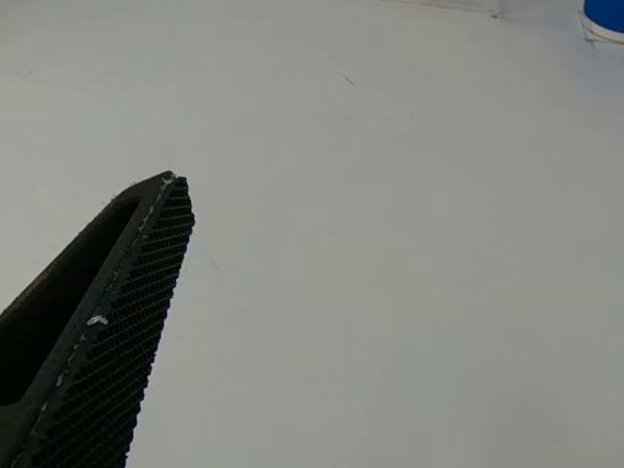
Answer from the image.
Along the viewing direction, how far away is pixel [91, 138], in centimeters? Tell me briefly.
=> The distance between the lens and pixel [91, 138] is 36.8 cm.
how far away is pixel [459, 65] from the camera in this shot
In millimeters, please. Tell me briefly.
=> Along the camera's viewing axis, pixel [459, 65] is 441 mm out.
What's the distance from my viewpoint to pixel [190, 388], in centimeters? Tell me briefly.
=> From where the picture was taken, pixel [190, 388] is about 25.6 cm away.
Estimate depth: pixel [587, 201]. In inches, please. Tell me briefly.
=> The distance between the lens and pixel [587, 201] is 13.4 in.
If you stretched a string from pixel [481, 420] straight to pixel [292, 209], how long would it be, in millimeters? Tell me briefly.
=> In the real scene, pixel [481, 420] and pixel [292, 209] are separated by 133 mm, point to point.
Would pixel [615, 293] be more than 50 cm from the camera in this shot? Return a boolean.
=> false
